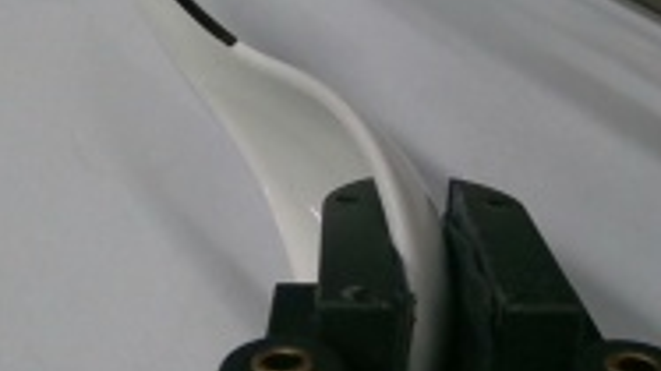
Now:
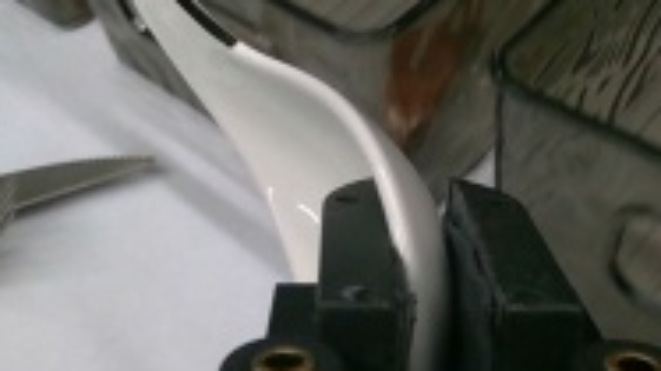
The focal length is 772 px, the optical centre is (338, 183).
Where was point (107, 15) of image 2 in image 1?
out of view
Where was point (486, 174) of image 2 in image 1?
out of view
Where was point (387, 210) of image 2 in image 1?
on the gripper
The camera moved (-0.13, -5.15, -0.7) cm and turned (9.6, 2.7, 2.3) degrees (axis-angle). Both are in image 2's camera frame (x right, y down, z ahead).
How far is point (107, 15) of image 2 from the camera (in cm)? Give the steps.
Same point in image 1: out of view, so can't triangulate
Depth by eye ≈ 27.2 cm
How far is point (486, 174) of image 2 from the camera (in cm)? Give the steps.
Same point in image 1: out of view, so can't triangulate
Depth by eye ≈ 23.6 cm
